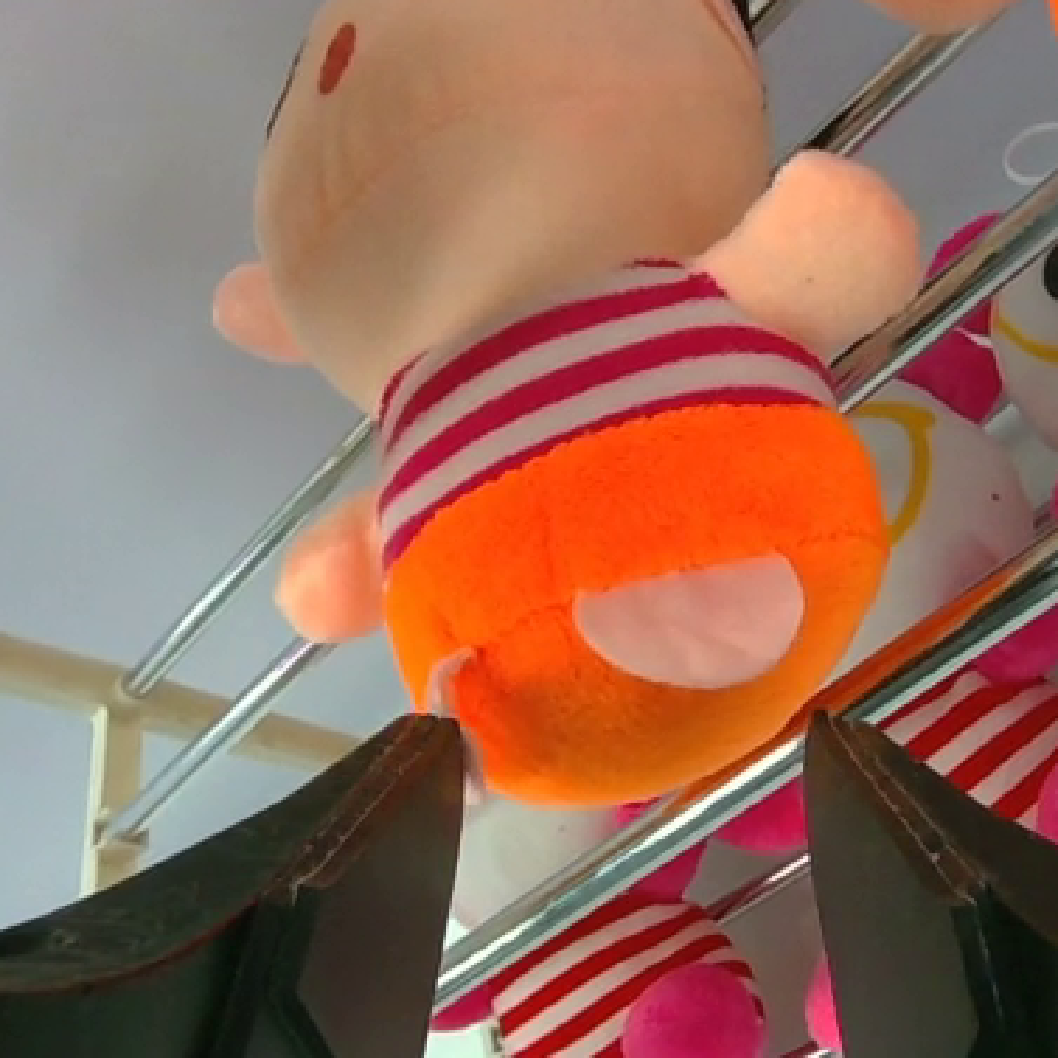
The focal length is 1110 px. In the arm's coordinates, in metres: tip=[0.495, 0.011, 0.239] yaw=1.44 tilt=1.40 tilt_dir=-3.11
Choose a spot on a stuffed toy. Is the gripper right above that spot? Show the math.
Stuffed toy: at (537, 248)
Where the gripper would land: (619, 730)
Gap right in the image ≈ 0.002 m
Gap up in the image ≈ 0.072 m
Image right, in the arm's axes = (cos(yaw), sin(yaw)) = (cos(1.44), sin(1.44)) = (0.130, 0.991)
Image up, in the arm's axes = (-sin(yaw), cos(yaw)) = (-0.991, 0.130)
Move = gap right * image right + gap up * image up = 0.002 * (0.130, 0.991) + 0.072 * (-0.991, 0.130) = (-0.071, 0.011) m
Goal = tip + move = (0.495, 0.011) + (-0.071, 0.011) = (0.424, 0.022) m
Distance to move = sqrt((-0.071)^2 + 0.011^2) = 0.072 m
Lined up (within 0.02 m)? 0.072 >= 0.02, so no
